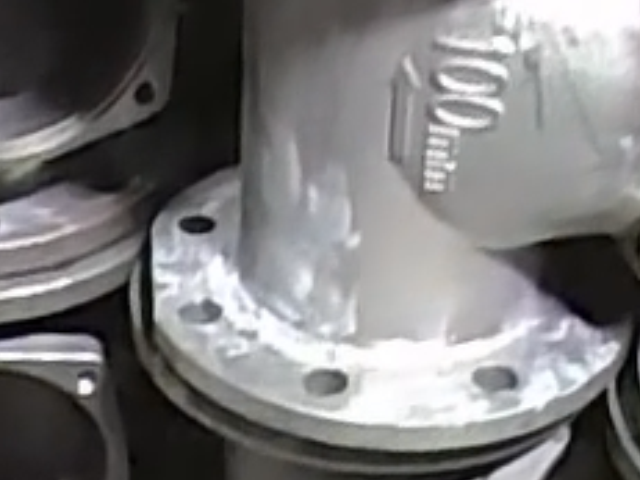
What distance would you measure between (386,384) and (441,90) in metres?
0.124

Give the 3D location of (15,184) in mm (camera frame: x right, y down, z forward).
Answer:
(-135, -25, 693)

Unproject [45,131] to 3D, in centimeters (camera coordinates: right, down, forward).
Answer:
(-11.7, -4.6, 66.4)

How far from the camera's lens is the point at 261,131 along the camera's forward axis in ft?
2.036

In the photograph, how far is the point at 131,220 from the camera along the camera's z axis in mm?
716

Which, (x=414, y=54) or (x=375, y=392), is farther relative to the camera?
(x=375, y=392)

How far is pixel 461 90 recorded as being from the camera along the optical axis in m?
0.554

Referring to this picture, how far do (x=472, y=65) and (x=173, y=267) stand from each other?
0.602 ft

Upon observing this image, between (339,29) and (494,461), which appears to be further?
(494,461)

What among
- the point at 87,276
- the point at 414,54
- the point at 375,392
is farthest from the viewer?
the point at 87,276

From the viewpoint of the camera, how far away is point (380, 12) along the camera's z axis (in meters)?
0.561

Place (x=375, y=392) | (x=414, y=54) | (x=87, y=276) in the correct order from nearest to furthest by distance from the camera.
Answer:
1. (x=414, y=54)
2. (x=375, y=392)
3. (x=87, y=276)

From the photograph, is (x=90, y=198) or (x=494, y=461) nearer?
(x=494, y=461)

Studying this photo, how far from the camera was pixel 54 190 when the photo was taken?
28.06 inches

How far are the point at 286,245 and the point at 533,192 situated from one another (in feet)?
0.328

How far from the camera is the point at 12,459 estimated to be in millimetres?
921

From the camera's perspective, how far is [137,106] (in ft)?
2.231

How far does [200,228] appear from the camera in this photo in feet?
2.278

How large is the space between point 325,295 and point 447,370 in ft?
0.185

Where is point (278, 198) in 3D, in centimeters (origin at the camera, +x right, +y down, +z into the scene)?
(-1.6, -1.6, 61.3)

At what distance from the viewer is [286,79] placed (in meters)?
0.597

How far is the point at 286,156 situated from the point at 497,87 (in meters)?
0.092
